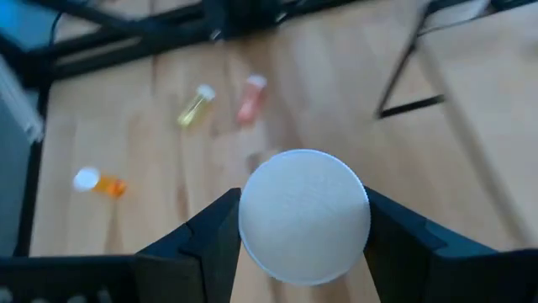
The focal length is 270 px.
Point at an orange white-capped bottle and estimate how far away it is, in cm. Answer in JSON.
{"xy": [256, 81], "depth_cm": 38.8}
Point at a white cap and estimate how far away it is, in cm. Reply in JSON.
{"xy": [87, 178], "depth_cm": 32.5}
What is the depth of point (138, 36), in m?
0.413
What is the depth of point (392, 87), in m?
0.372
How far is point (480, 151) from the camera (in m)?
0.193
